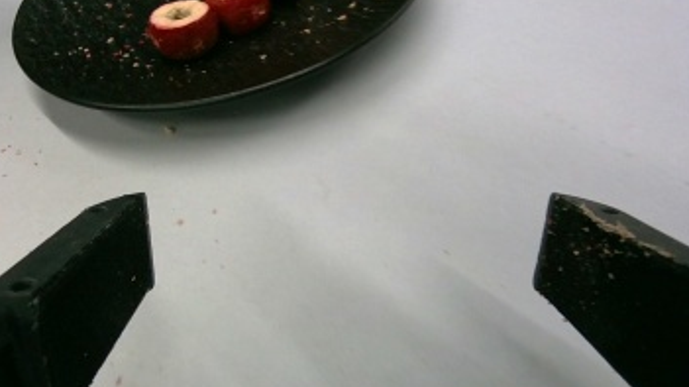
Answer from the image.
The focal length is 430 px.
the cored fruit at (x=183, y=26) camera range: 6.9 inches
the round black textured plate camera range: 7.7 inches
width of the cored fruit at (x=183, y=26) in scene: 1.1 inches
